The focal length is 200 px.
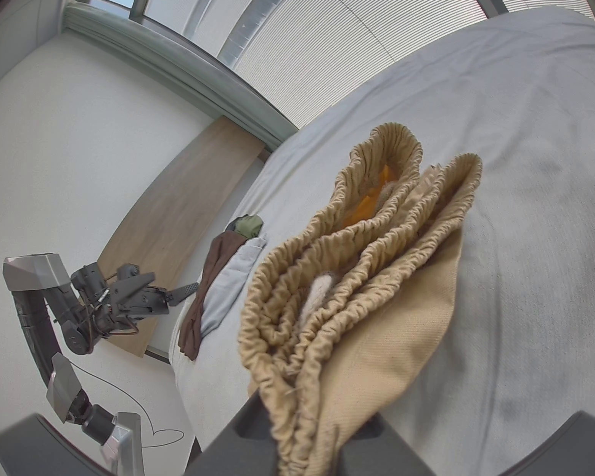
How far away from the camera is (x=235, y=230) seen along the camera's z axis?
2.009 ft

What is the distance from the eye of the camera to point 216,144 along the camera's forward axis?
119.3 centimetres

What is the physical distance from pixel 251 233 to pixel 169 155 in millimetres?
952

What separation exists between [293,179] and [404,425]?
1.986ft

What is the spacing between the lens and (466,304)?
0.11 meters

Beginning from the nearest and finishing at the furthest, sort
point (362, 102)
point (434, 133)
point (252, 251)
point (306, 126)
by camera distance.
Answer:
point (434, 133), point (252, 251), point (362, 102), point (306, 126)

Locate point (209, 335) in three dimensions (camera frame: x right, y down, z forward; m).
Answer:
(-0.232, 0.247, 0.449)

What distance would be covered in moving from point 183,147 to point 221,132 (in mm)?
270

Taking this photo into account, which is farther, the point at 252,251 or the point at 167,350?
the point at 167,350

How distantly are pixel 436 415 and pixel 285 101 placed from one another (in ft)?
5.03

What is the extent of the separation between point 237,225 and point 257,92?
1.14 m

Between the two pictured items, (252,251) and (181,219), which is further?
(181,219)

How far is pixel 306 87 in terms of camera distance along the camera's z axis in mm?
1079

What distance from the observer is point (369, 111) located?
482 mm

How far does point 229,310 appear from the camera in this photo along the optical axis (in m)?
0.45

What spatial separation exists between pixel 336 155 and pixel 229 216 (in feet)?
2.76

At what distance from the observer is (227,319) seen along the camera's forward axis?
418 millimetres

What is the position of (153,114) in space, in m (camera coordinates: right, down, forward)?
(-0.935, -0.828, 1.021)

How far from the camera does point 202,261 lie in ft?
3.23

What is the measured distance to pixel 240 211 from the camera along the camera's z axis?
0.99 metres

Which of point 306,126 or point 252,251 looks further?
point 306,126

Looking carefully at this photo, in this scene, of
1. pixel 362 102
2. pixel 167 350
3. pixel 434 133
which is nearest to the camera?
pixel 434 133

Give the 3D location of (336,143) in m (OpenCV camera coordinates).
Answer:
(0.104, -0.256, 0.508)
